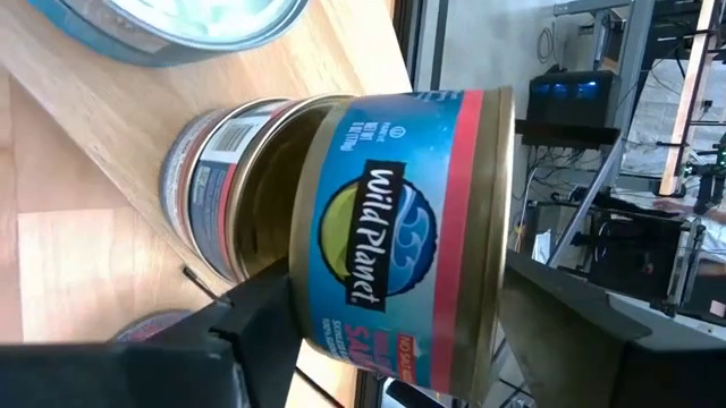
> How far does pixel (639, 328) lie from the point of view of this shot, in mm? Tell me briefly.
The depth of pixel (639, 328) is 60mm.
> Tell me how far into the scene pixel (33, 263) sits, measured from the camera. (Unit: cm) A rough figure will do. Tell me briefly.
From where the picture was taken, pixel (33, 263) is about 18cm away.
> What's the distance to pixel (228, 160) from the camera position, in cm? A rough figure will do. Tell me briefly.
The range from the camera to pixel (228, 160) is 12cm.
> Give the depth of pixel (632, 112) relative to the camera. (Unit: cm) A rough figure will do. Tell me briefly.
Seen from the camera, pixel (632, 112) lies at a depth of 246cm.
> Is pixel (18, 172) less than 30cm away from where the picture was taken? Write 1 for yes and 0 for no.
1
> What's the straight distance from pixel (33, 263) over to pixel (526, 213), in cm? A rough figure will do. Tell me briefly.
Measured in 3D, the distance from pixel (33, 263) to pixel (526, 213) is 292cm.
